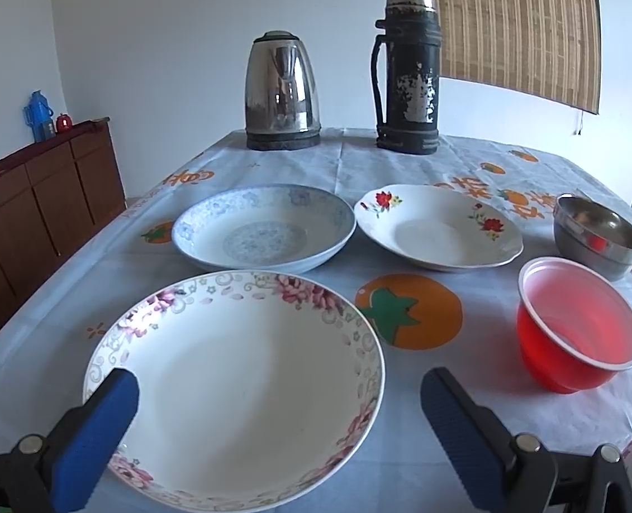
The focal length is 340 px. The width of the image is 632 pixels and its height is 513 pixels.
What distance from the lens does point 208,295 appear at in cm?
24.3

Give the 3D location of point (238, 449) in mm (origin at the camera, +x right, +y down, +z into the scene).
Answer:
(-39, 103, 158)

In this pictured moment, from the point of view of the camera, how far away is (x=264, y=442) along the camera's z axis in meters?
0.163

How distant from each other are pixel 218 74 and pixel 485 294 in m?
2.029

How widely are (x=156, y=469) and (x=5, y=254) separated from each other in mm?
1944

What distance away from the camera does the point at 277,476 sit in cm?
14.1

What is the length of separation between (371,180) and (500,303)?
0.295 metres

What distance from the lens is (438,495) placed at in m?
0.136

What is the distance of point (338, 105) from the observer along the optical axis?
1821 millimetres

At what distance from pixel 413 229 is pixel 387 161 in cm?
26.3

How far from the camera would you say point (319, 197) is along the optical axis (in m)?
0.376

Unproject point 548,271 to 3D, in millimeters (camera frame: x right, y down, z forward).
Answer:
(184, 9, 223)

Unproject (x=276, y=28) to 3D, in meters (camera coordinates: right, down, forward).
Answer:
(-0.185, -1.293, 1.608)

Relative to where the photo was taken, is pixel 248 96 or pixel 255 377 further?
pixel 248 96

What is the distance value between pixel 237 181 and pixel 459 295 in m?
0.366

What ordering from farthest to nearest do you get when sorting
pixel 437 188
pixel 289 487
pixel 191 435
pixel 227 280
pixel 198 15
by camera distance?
1. pixel 198 15
2. pixel 437 188
3. pixel 227 280
4. pixel 191 435
5. pixel 289 487

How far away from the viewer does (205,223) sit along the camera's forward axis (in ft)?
1.168

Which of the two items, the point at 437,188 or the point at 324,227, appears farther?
the point at 437,188

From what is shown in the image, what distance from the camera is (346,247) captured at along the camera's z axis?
33.8cm

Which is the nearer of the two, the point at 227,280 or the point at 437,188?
the point at 227,280

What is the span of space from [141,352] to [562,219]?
0.407 m

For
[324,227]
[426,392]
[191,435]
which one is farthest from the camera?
[324,227]

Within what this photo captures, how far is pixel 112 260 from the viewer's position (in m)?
0.319
